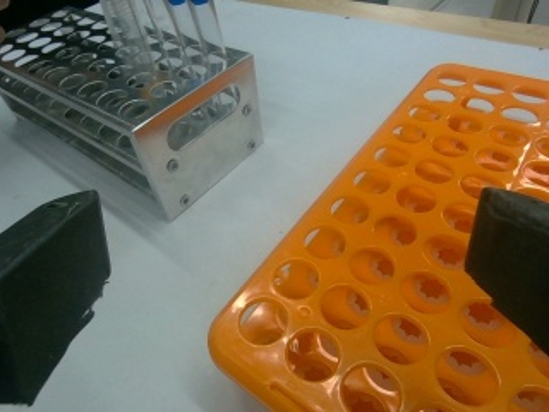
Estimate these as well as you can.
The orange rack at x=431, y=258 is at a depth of 0.157 m.
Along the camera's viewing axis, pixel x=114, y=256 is 0.233 m out.
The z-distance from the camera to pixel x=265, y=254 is 0.225 m.
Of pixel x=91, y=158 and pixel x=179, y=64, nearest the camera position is pixel x=179, y=64.
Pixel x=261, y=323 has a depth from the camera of 0.145 m.
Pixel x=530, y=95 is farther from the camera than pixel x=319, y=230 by 0.060 m.
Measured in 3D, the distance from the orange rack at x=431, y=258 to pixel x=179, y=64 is 0.192 m.
